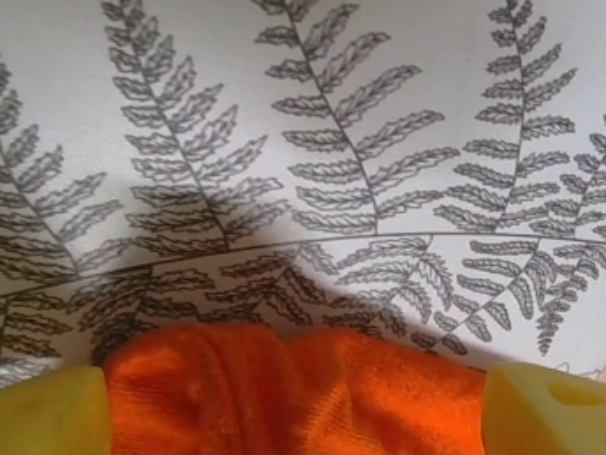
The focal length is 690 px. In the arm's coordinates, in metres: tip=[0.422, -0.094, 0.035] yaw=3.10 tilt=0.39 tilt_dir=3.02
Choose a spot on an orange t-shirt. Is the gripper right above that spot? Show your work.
Orange t-shirt: pixel (279, 450)
Spot straight below the gripper: (261, 329)
Gap right in the picture ≈ 0.000 m
Gap up in the picture ≈ -0.017 m
Picture right, in the arm's axes = (cos(yaw), sin(yaw)) = (cos(3.10), sin(3.10)) = (-0.999, 0.042)
Picture up, in the arm's axes = (-sin(yaw), cos(yaw)) = (-0.042, -0.999)
Move = gap right · picture right + gap up · picture up = 0.000 · (-0.999, 0.042) + (-0.017) · (-0.042, -0.999) = (0.001, 0.017) m
New position = tip + move = (0.422, -0.094) + (0.001, 0.017) = (0.423, -0.077) m
Distance to move = √(0.001² + 0.017²) = 0.017 m
Lined up (within 0.02 m)? 0.017 < 0.02, so yes
